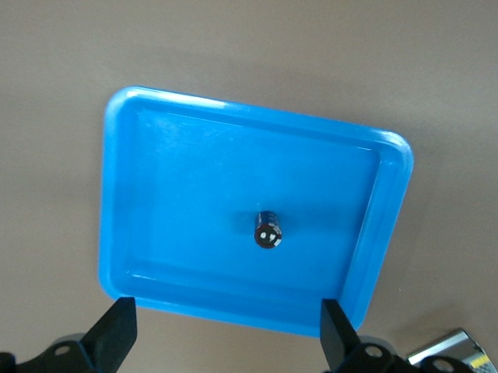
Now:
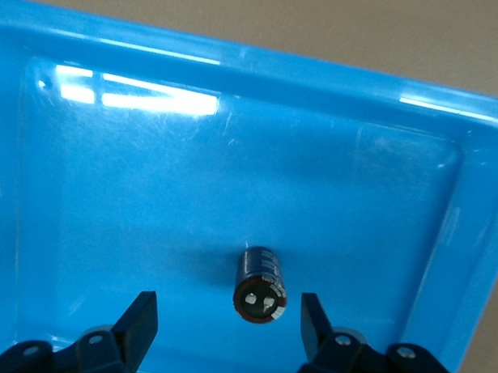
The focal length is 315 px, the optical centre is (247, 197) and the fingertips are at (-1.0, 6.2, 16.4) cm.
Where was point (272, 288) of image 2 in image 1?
[274, 229]
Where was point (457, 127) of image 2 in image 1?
[376, 144]
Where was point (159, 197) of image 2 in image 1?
[210, 182]
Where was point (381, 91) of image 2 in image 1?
[333, 128]
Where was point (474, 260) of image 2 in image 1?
[383, 214]
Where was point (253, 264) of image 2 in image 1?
[263, 218]
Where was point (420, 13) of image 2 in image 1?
[355, 82]
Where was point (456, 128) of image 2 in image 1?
[375, 144]
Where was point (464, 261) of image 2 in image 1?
[379, 215]
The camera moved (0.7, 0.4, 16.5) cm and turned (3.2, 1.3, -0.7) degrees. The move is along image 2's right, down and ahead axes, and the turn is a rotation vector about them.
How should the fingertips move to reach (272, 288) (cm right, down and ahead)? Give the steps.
Match in image 1: (274, 229)
Lens distortion: small
With the camera's turn undone = (274, 229) rotated by (-3.2, -1.3, 0.7) degrees = (266, 247)
Shift in y = 247 - 288 = -41 px
Pixels from centre = 247 - 197 = 50 px
Depth = (focal length * move down - pixels from centre * move ahead) / shift = (315 * 0.4 - 50 * 16.5) / (-41) = (126 - 825) / (-41) = -699 / (-41) = 17.0 cm
Right of the camera = (x - centre x) * depth / focal length = (272 - 247) * 17.0 / 315 = 1.3 cm
Down from the camera = (y - centre y) * depth / focal length = (288 - 197) * 17.0 / 315 = 4.9 cm
Offset = (right, down, depth) - fingertips = (1.3, 4.9, 17.0) - (-1.0, 6.2, 16.4) = (2.3, -1.3, 0.6) cm
Between the fingers? maybe
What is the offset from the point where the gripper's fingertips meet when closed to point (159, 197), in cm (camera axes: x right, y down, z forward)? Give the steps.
Match in image 1: (210, 182)
Lens distortion: small
With the camera's turn undone = (210, 182) rotated by (-3.2, -1.3, 0.7) degrees = (203, 199)
Shift in x = 203 - 159 = 44 px
Pixels from centre = 203 - 247 = -44 px
Depth = (focal length * move right - pixels from centre * move ahead) / shift = (315 * 0.7 - (-44) * 16.5) / 44 = (220.5 - (-726)) / 44 = 946.5 / 44 = 21.5 cm
Right of the camera = (x - centre x) * depth / focal length = (159 - 247) * 21.5 / 315 = -6.0 cm
Down from the camera = (y - centre y) * depth / focal length = (197 - 197) * 21.5 / 315 = 0.0 cm
Offset = (right, down, depth) - fingertips = (-6.0, 0.0, 21.5) - (-1.0, 6.2, 16.4) = (-5.0, -6.2, 5.1) cm
Between the fingers? no
